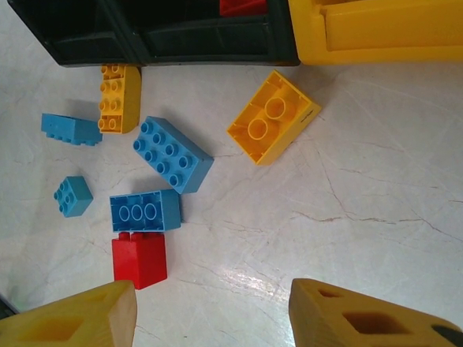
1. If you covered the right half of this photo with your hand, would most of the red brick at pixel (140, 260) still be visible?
yes
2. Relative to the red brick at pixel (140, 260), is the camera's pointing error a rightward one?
yes
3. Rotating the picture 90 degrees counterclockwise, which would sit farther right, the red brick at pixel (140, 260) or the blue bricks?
the red brick
